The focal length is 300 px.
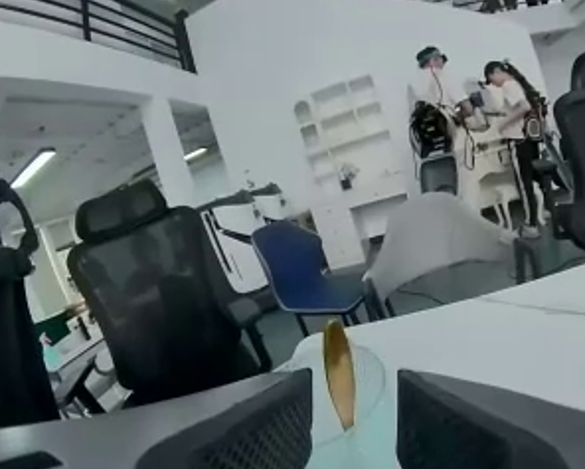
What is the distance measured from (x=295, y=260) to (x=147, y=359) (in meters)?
0.984

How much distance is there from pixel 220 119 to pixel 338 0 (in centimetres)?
232.6

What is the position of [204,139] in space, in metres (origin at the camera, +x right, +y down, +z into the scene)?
(-1.362, -1.427, 4.427)

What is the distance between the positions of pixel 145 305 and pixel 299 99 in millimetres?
3303

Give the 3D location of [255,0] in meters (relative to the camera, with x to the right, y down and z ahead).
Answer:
(-0.641, -3.306, 3.637)

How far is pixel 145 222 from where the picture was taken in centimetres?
125.2

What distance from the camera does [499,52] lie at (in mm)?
3039

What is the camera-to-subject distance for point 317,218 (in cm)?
382.7

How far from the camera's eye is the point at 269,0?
3.601 m

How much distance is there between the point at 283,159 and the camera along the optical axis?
151.48 inches

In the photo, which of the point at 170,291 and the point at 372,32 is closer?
the point at 170,291

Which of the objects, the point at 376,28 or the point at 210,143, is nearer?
the point at 376,28

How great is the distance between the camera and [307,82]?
143.64 inches

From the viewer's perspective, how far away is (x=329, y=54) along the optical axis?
3535 millimetres

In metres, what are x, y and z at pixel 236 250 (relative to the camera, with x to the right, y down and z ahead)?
(-0.599, 0.167, 3.174)

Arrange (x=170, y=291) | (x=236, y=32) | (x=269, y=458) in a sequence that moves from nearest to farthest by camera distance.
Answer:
(x=269, y=458)
(x=170, y=291)
(x=236, y=32)

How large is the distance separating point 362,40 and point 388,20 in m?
0.476

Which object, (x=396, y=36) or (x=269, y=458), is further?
(x=396, y=36)

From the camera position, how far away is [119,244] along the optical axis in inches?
46.98

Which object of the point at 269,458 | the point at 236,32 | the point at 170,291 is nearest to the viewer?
the point at 269,458

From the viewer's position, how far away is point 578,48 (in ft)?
9.434

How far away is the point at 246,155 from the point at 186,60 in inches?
68.03

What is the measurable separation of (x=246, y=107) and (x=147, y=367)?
3.498 metres
